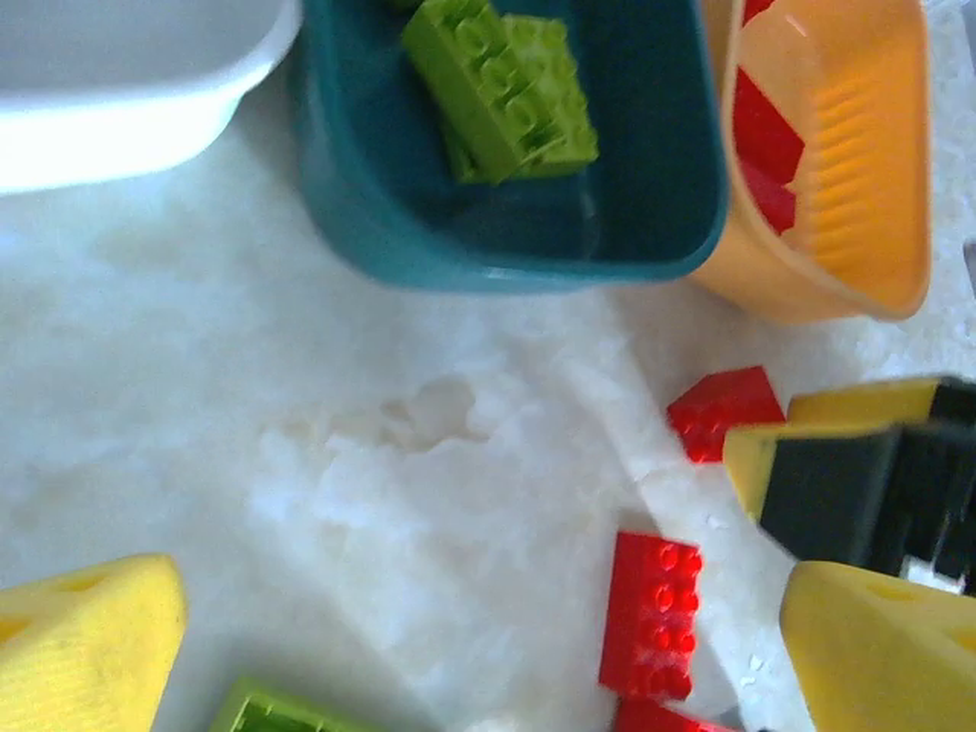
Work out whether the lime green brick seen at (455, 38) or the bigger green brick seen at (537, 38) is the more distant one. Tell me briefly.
That would be the bigger green brick.
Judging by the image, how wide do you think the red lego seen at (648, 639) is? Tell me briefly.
My estimate is 35mm.
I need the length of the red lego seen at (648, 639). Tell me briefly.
Looks like 62mm.
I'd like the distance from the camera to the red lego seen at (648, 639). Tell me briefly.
Somewhere near 236mm.
